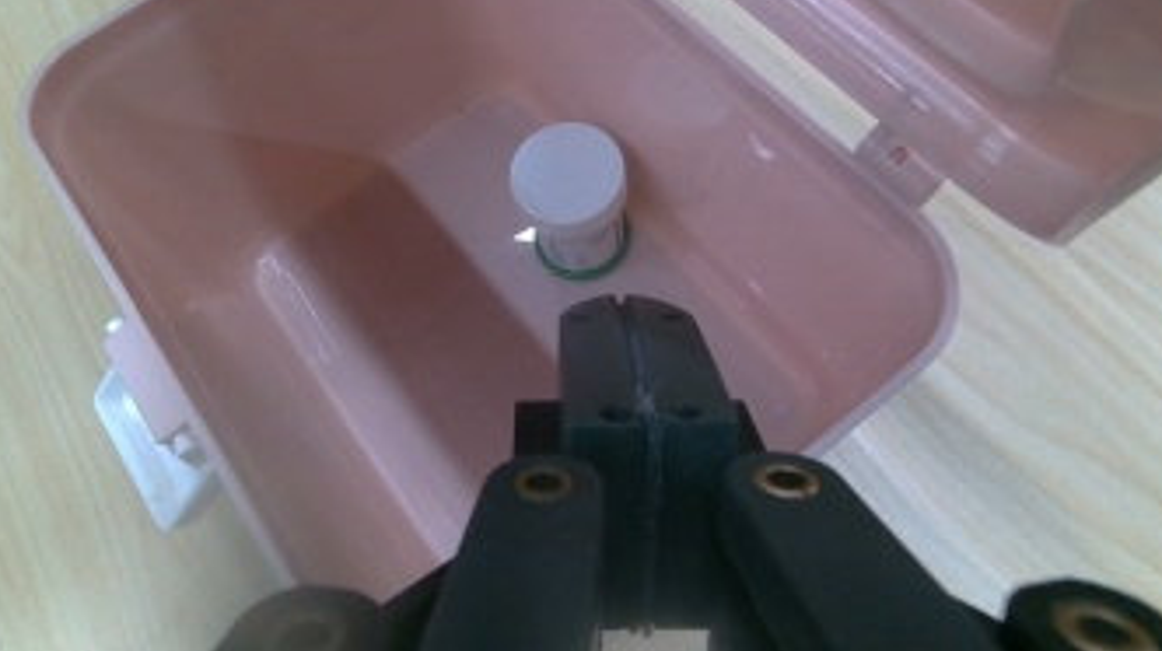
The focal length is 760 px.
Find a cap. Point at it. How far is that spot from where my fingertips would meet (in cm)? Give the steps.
Where the fingertips would meet: at (614, 372), depth ≈ 11.2 cm
Cap: at (568, 180), depth ≈ 26.2 cm
Ahead = object depth - fingertip depth = 26.2 - 11.2 = 15.0 cm
Right of the fingertips ≈ -0.4 cm
Down from the fingertips ≈ -5.5 cm
Straight-line distance = sqrt(ahead^2 + right^2 + down^2) = sqrt(15.0^2 + (-0.4)^2 + (-5.5)^2) = 16.0 cm
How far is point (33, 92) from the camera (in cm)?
21.6
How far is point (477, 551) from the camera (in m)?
0.065
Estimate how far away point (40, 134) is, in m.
0.215
